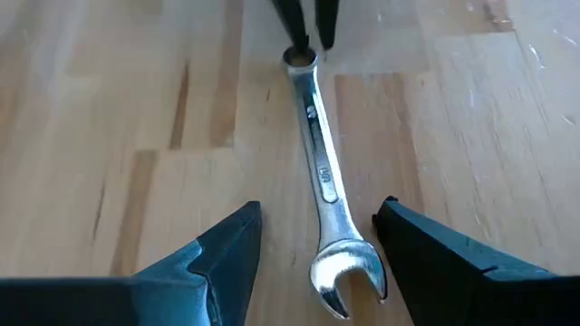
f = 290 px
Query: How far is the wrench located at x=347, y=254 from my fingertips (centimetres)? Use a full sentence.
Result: The distance from the fingertips to the wrench located at x=347, y=254 is 1.7 centimetres.
